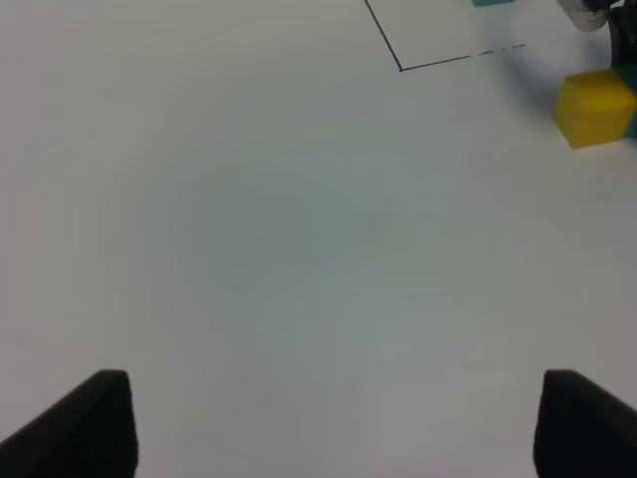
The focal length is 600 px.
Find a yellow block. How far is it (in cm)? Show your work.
Position in the image: (595, 109)
Edges: (588, 72), (601, 143)
Apparent span = √((601 - 588)² + (143 - 72)²) = 72 px
Real span ≈ 5.4 cm
Depth = focal length · real span / apparent span = 600 · 5.4 / 72 = 45.0 cm
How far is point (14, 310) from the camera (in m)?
0.371
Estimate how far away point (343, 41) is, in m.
0.559
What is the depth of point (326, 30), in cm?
57.0
